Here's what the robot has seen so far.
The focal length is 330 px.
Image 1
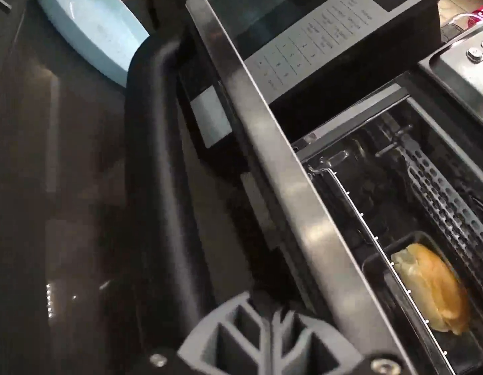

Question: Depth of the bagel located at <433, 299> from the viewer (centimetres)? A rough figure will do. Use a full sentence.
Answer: Along the camera's viewing axis, the bagel located at <433, 299> is 25 centimeters out.

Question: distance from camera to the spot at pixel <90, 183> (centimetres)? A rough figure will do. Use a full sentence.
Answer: From the lens, the spot at pixel <90, 183> is about 19 centimeters away.

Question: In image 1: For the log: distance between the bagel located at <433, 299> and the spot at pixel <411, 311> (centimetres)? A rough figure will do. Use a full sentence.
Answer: In the real scene, the bagel located at <433, 299> and the spot at pixel <411, 311> are separated by 3 centimeters, point to point.

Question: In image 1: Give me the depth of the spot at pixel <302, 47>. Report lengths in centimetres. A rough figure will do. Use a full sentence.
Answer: The spot at pixel <302, 47> is at a depth of 35 centimeters.

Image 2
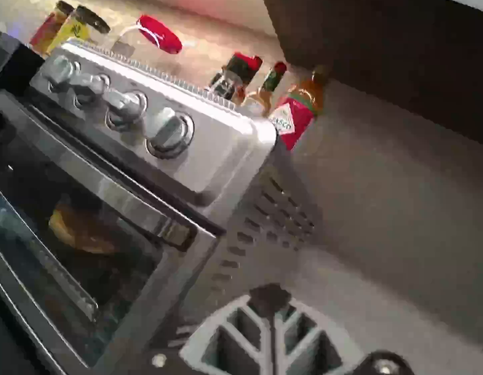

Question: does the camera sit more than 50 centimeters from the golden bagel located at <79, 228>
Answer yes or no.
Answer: no

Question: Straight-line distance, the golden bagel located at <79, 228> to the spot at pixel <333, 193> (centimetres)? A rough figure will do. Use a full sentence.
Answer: The real-world distance between the golden bagel located at <79, 228> and the spot at pixel <333, 193> is approximately 45 centimeters.

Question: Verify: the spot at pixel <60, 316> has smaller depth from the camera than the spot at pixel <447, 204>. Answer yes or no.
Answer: yes

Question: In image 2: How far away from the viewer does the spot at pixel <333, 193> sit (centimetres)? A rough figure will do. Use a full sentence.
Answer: The estimated depth of the spot at pixel <333, 193> from the camera is 63 centimeters.

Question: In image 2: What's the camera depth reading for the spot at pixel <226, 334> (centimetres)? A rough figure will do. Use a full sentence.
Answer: The spot at pixel <226, 334> lies at roughly 8 centimeters from the camera.

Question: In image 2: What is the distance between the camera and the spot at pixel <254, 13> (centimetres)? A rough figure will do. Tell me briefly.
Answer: The depth of the spot at pixel <254, 13> is 72 centimeters.

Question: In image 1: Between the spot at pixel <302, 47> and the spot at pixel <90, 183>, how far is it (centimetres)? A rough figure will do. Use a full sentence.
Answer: The estimated distance from the spot at pixel <302, 47> to the spot at pixel <90, 183> is 27 centimeters.

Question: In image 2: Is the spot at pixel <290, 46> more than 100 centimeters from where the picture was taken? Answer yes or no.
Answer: no

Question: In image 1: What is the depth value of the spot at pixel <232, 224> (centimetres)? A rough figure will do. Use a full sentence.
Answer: The depth at the spot at pixel <232, 224> is 34 centimeters.

